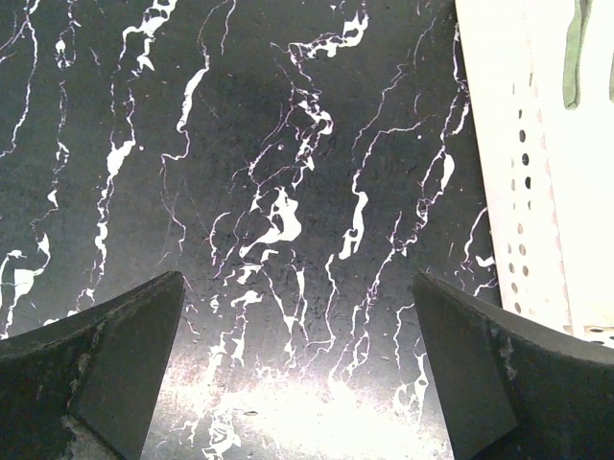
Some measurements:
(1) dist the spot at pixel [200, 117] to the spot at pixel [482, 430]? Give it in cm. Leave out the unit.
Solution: 24.9
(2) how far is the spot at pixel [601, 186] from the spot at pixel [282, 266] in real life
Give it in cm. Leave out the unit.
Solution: 24.4
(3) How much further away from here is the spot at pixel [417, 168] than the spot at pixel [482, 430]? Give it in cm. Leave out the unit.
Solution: 19.1
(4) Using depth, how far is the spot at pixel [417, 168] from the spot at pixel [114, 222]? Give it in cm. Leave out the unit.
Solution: 22.6
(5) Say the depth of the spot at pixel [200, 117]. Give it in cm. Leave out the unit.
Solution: 26.9
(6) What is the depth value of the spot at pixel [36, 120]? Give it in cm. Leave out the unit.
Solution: 25.9
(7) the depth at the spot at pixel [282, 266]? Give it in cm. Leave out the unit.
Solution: 27.9
